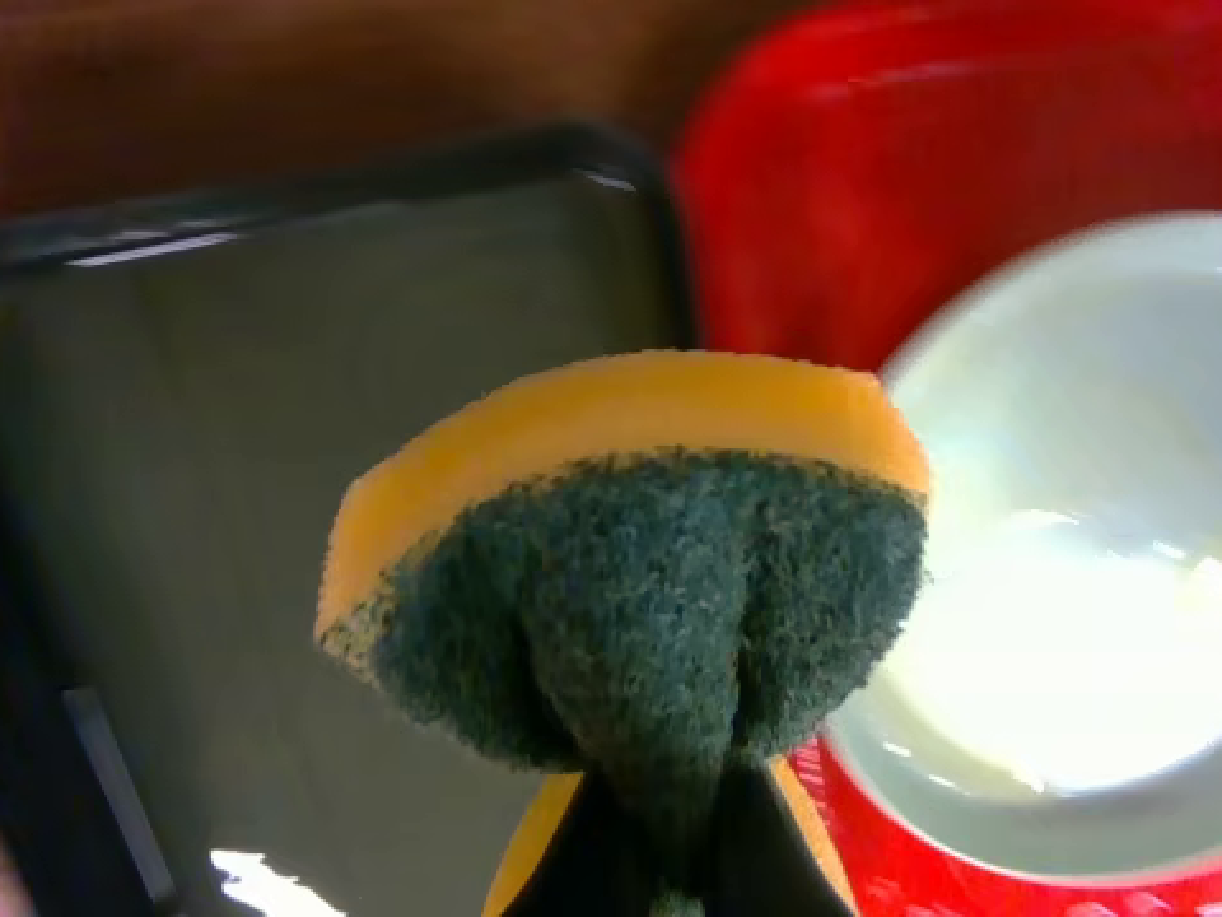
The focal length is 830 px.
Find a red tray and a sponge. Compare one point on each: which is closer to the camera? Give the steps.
Red tray: at (920, 136), depth ≈ 20.2 cm
Sponge: at (625, 564), depth ≈ 6.6 cm
Depths: 6.6 < 20.2
Closer: sponge
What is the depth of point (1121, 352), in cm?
21.5
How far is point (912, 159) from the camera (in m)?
0.203
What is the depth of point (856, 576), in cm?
7.3
